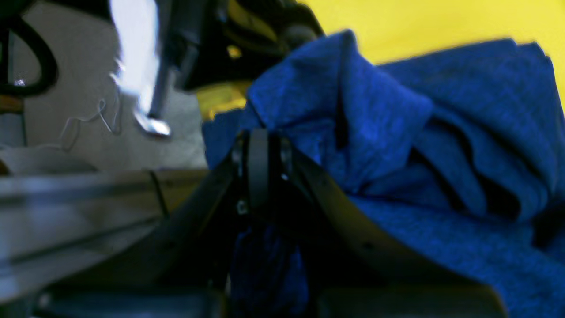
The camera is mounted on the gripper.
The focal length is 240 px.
Input: Find the depth of the spot at (17, 194).
Output: Approx. 9.9 centimetres
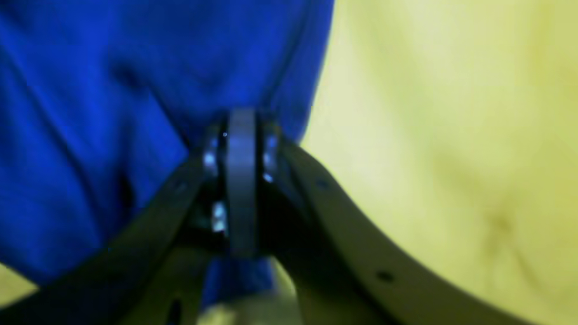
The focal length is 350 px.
Input: Find the depth of the T-shirt seen at (73, 81).
Output: Approx. 15.8 centimetres
